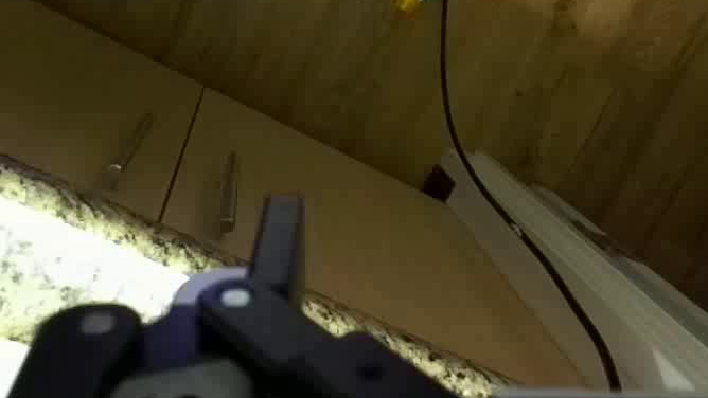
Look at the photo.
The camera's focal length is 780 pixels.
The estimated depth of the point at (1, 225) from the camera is 48.3 centimetres.
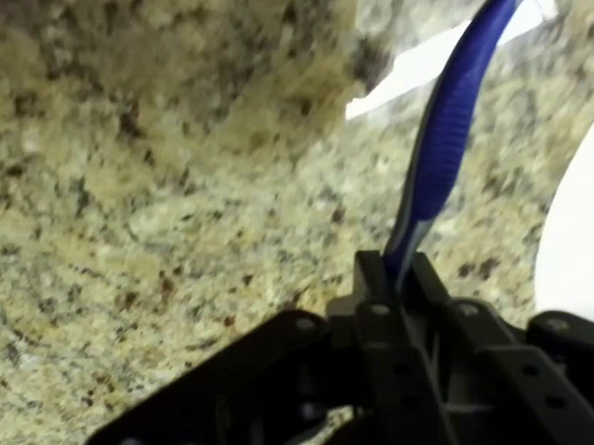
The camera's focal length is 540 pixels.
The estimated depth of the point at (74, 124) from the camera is 22.6 centimetres.
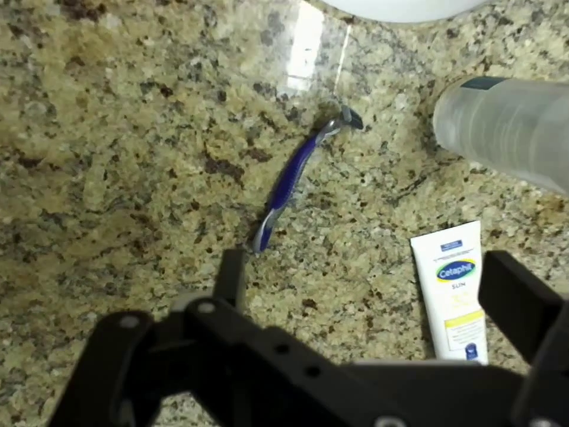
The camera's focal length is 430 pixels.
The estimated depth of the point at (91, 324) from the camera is 32.9 centimetres.
